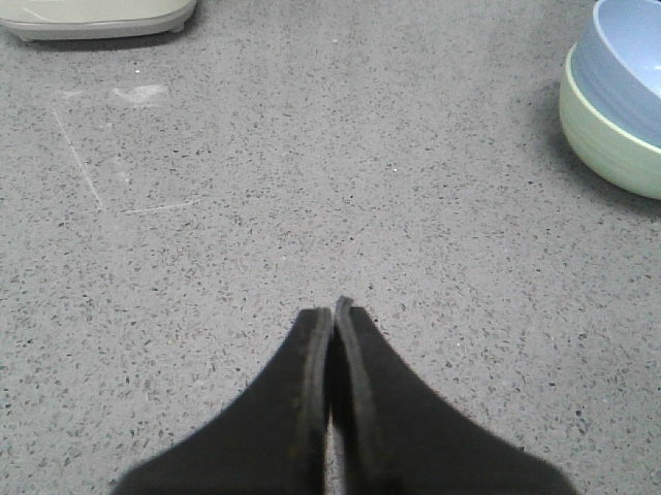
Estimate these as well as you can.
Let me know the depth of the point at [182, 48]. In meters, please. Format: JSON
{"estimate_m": 0.394}

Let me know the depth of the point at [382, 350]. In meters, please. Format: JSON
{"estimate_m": 0.098}

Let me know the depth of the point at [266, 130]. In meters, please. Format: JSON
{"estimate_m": 0.340}

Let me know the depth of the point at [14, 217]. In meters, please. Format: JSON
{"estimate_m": 0.284}

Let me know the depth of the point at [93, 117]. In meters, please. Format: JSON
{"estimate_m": 0.339}

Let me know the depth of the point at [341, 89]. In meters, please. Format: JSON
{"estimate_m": 0.373}

